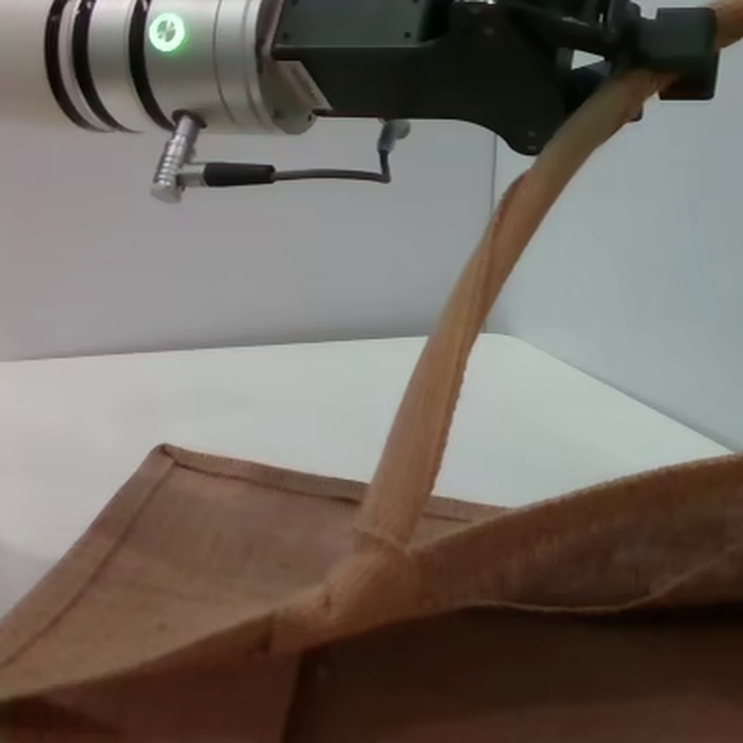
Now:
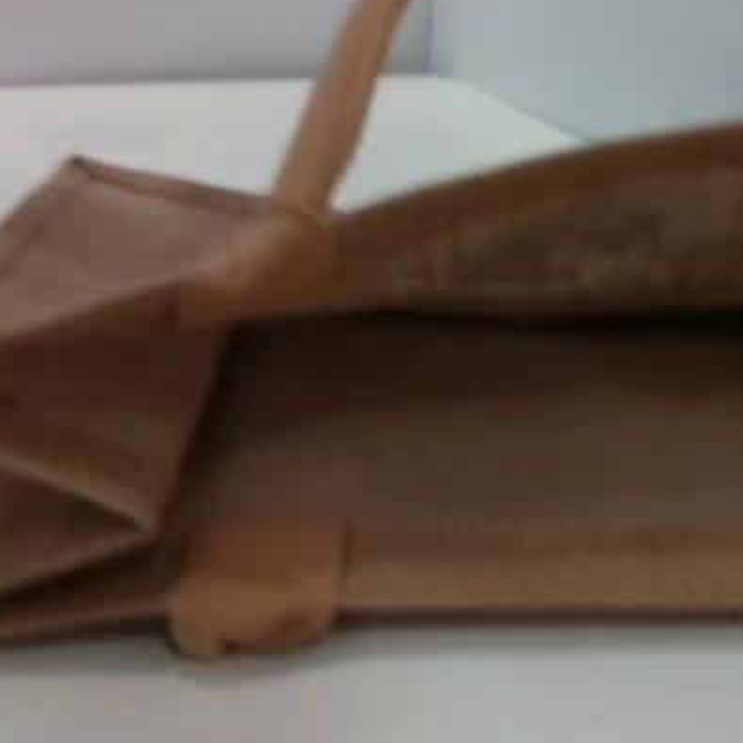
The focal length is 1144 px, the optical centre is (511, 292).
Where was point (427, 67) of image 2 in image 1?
[491, 330]
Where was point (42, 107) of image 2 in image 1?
[127, 377]
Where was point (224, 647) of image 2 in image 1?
out of view
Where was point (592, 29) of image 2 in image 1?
[646, 298]
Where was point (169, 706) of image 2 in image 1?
out of view
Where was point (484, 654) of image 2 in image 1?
out of view
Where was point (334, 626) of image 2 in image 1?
out of view
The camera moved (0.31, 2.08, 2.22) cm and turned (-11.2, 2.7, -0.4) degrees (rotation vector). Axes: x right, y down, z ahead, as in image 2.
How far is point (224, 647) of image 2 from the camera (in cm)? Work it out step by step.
Same point in image 1: out of view, so can't triangulate
Estimated depth ≈ 24.5 cm
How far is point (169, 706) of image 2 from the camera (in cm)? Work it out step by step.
Same point in image 1: out of view, so can't triangulate
Estimated depth ≈ 23.0 cm
